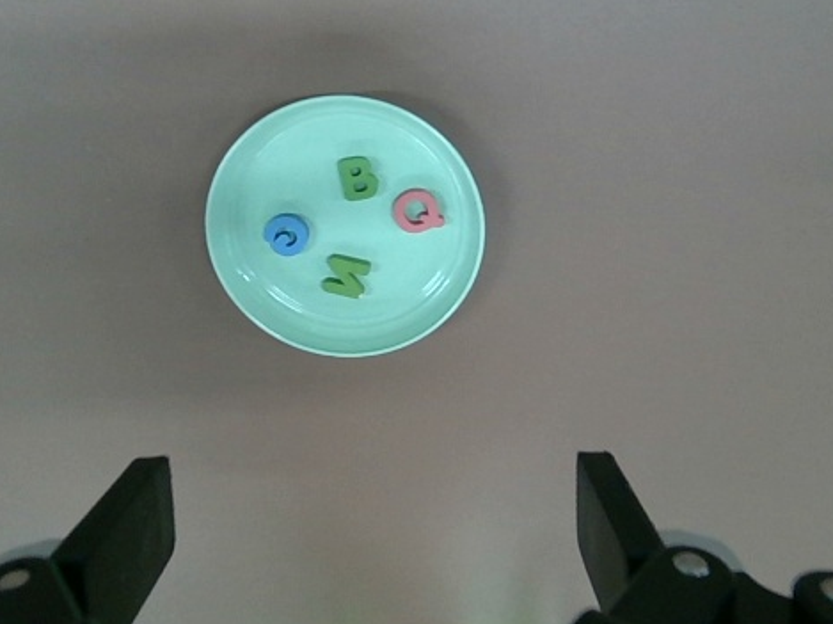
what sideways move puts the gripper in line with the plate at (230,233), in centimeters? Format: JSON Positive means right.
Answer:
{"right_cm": -12.5}
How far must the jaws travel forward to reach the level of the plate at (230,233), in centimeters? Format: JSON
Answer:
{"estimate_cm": 34.4}
